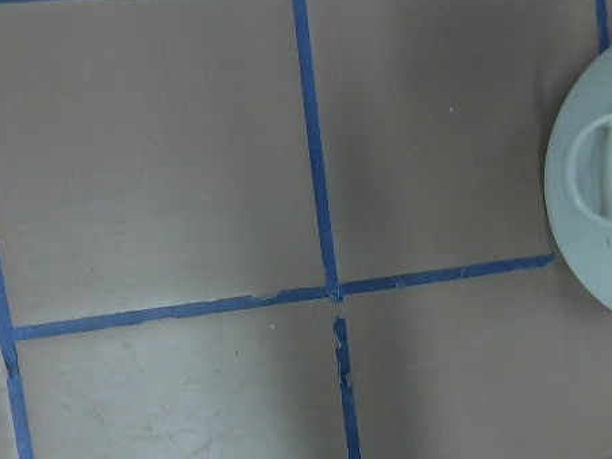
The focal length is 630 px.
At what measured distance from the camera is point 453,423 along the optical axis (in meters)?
0.497

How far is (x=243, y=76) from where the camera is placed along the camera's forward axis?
1.560ft

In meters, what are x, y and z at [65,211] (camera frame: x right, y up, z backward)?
(-0.172, 0.013, -0.468)

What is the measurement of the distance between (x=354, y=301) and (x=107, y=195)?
20.0 centimetres

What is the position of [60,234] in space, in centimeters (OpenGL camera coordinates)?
(-17.6, -0.4, -46.8)

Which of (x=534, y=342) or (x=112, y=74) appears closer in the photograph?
(x=112, y=74)

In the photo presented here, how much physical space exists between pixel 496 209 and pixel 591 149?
111 mm

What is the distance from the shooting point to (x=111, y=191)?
0.470m

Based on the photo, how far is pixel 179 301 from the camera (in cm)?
47.6

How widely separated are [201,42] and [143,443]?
0.989 ft

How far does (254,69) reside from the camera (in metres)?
0.476

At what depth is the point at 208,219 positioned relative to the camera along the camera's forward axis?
476 mm

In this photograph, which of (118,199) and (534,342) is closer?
(118,199)

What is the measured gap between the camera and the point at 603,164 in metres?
0.385

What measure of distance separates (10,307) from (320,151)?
252mm

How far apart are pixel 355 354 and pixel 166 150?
0.692ft

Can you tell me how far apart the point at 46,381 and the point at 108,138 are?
183 millimetres

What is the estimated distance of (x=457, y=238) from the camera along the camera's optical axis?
49.3cm

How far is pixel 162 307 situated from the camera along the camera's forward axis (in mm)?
475

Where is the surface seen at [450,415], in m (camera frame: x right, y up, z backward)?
(0.117, -0.151, -0.496)
